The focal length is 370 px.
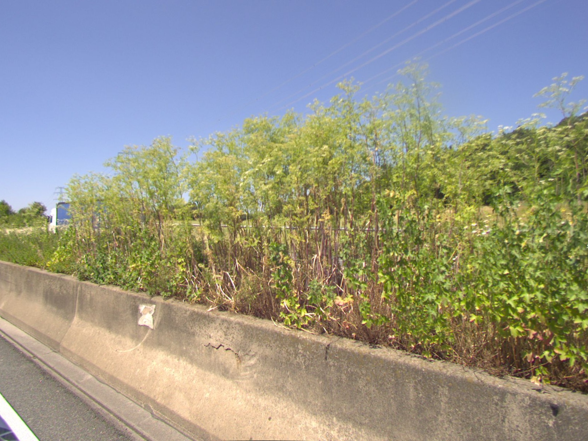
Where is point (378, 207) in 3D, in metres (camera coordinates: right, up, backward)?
(0.71, 0.11, -3.19)

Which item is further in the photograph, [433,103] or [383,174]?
[383,174]

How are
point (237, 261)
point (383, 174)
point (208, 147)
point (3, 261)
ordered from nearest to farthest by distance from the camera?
point (383, 174) < point (208, 147) < point (237, 261) < point (3, 261)

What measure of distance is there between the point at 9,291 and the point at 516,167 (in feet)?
25.1

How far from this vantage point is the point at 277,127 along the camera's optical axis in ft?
12.7

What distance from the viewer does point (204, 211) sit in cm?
367

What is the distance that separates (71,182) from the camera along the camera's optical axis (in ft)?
16.7

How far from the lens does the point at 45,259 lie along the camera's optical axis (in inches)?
227

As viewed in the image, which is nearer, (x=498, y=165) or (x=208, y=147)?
(x=498, y=165)

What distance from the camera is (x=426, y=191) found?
2.75 metres

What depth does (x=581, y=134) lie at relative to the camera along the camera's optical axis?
2113 millimetres

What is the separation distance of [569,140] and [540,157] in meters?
0.17

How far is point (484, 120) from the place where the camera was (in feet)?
7.50

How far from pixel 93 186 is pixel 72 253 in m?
1.48

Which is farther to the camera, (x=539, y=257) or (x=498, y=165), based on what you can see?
(x=498, y=165)

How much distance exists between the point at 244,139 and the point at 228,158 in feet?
2.47

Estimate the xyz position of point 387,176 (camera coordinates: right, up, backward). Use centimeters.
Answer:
(74, 34, -300)

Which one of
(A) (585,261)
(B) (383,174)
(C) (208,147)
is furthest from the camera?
(C) (208,147)

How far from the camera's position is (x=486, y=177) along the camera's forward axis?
7.77 ft

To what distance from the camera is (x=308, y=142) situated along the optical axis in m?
2.88

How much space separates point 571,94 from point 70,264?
5.61m

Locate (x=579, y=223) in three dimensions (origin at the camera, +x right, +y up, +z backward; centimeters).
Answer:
(120, -1, -164)

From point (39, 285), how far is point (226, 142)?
12.5 ft
